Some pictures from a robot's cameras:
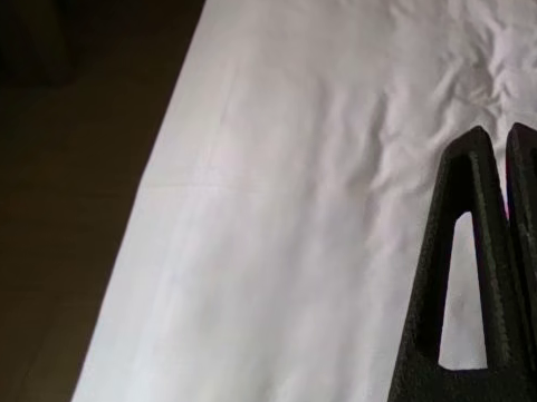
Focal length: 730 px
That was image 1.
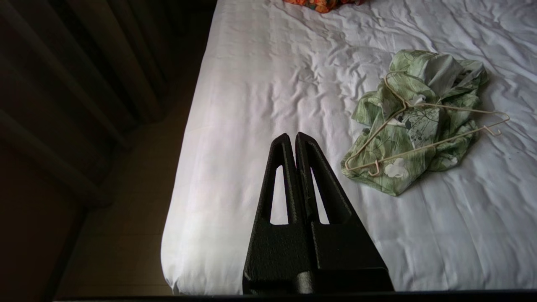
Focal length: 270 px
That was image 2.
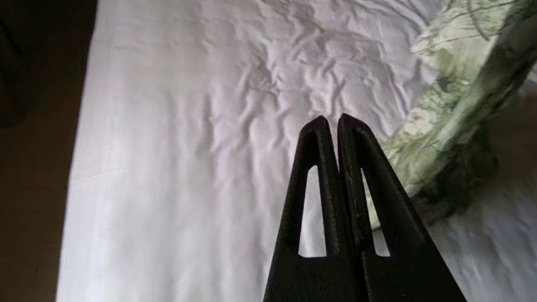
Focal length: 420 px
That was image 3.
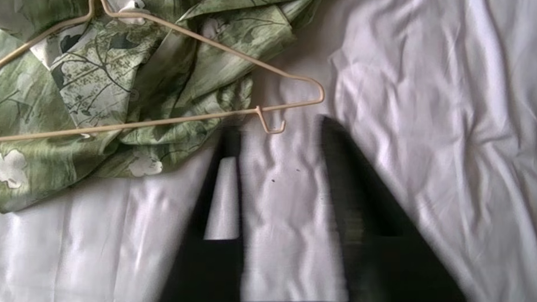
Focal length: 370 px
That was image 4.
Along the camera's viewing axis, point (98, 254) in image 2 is 1.135 metres out.
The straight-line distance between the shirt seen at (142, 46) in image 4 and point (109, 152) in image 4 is 0.114 metres.
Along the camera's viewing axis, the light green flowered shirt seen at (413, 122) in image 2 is 0.593 metres out.
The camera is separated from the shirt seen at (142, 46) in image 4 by 0.318 metres.
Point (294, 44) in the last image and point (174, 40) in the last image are 0.132 metres apart.
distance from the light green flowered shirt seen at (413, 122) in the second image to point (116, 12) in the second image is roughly 1.214 metres
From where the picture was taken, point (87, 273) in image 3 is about 0.608 metres away.
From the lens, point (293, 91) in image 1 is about 0.816 metres away.
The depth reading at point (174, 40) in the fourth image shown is 0.333 metres.
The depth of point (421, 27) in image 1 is 0.865 metres.
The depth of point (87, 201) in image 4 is 0.385 metres.
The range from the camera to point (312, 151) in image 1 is 0.772 metres.
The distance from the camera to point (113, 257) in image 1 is 1.394 metres.
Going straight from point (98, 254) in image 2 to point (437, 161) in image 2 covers 1.286 metres.
